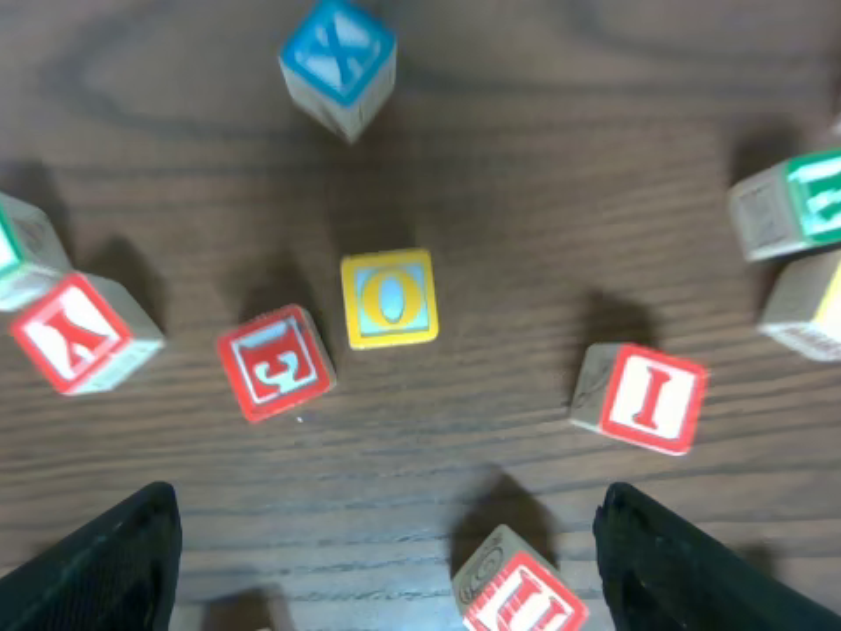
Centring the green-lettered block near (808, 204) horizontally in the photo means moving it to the left.
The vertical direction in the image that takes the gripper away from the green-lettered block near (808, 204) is down.
